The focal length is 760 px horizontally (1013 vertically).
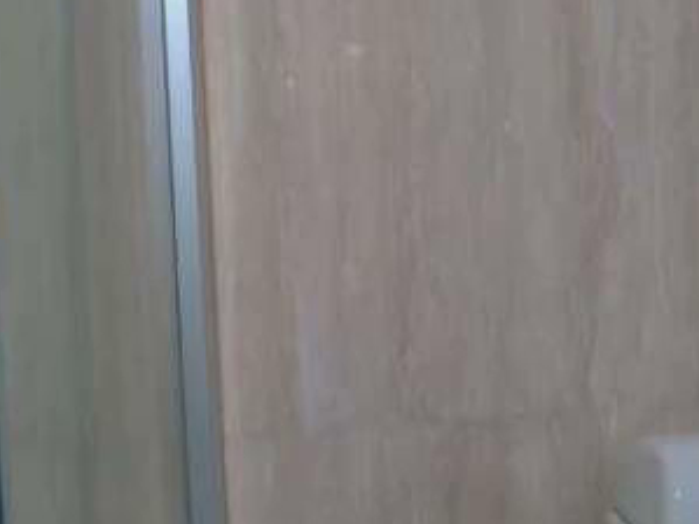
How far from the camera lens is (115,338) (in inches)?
25.33

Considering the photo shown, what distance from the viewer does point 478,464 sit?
0.74 meters

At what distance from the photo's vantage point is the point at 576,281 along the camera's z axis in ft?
2.46

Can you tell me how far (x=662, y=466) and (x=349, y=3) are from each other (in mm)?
434

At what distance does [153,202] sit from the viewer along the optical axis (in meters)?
0.71

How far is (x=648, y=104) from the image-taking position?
75.6 cm

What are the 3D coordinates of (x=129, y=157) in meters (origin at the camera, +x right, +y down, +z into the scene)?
(-0.190, -0.066, 0.674)

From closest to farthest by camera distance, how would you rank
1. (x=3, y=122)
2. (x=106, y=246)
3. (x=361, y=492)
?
(x=3, y=122), (x=106, y=246), (x=361, y=492)

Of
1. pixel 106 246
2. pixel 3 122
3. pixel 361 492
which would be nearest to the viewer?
pixel 3 122

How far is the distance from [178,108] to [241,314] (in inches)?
6.22

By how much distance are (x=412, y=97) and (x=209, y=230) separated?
22.1 cm

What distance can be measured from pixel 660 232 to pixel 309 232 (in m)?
0.35

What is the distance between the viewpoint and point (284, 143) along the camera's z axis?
76.1cm

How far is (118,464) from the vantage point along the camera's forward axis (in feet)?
2.05

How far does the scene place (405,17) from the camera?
0.76 meters

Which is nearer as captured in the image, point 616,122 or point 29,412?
point 29,412

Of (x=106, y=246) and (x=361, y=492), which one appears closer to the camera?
(x=106, y=246)

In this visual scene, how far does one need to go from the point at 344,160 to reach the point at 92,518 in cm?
34.6

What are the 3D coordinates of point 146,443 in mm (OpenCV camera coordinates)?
(-179, 120, 667)

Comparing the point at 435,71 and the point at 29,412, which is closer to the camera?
the point at 29,412

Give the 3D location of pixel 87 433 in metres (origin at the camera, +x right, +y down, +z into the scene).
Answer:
(-0.197, 0.098, 0.572)

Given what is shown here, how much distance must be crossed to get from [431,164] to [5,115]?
1.411 feet

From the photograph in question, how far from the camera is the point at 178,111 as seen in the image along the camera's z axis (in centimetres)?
74.1
